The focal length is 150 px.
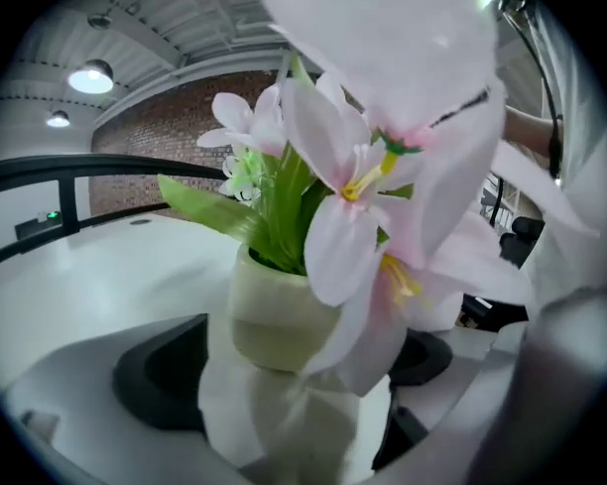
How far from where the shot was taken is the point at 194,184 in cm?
168.4

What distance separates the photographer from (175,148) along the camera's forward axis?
151.9 centimetres

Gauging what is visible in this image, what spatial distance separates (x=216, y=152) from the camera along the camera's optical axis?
1.55 m

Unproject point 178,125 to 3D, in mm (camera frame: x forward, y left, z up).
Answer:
(1415, 1775, 1695)

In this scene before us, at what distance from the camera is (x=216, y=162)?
1.59 metres

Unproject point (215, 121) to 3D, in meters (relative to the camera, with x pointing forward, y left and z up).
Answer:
(1.426, 1.098, 1.548)

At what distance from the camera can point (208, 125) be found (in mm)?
1440

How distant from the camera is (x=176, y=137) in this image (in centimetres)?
146.9

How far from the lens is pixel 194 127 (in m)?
1.44

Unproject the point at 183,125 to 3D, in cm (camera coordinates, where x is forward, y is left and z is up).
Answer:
(142.1, 165.1, 165.4)

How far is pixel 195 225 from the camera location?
1.210 ft

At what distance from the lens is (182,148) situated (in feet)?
5.00
